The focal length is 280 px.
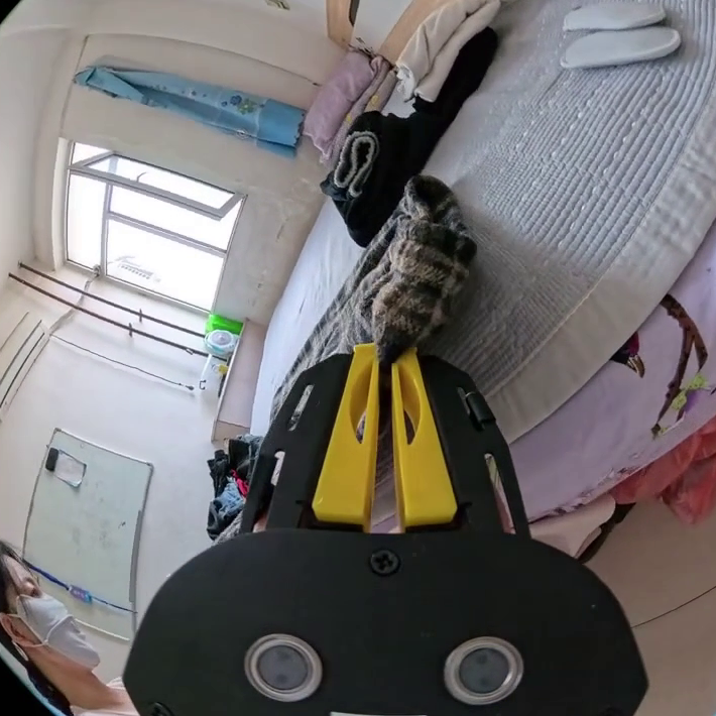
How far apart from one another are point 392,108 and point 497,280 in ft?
3.989

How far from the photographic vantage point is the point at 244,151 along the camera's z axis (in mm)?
1665

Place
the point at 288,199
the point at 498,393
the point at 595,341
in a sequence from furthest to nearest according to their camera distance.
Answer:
the point at 288,199 → the point at 498,393 → the point at 595,341

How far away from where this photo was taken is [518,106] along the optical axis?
22.8 cm

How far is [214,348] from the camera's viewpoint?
2442 millimetres

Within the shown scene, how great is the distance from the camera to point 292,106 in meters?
1.407

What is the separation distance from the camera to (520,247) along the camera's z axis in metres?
0.206

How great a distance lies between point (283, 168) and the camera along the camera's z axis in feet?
5.812

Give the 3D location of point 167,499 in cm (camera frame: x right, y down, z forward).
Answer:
(-132.9, 97.3, 159.0)

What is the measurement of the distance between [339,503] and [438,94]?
2.054 feet

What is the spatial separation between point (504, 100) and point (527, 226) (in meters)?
0.262

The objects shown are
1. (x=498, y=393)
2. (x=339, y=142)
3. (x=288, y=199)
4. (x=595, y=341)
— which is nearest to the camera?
(x=595, y=341)

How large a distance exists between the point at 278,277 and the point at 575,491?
255.0 cm

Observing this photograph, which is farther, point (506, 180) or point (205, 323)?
point (205, 323)

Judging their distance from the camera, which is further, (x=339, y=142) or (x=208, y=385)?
(x=208, y=385)

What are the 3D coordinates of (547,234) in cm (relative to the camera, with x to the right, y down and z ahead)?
(15.1, -9.9, 18.2)

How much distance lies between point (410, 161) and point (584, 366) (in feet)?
1.625

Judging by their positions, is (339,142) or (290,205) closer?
(339,142)

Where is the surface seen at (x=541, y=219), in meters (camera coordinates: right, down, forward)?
(0.151, -0.116, 0.187)

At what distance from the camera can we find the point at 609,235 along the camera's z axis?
0.130 metres

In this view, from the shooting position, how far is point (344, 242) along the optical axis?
0.884m

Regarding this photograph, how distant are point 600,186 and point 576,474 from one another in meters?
0.213

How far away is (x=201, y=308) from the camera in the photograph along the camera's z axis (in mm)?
2817
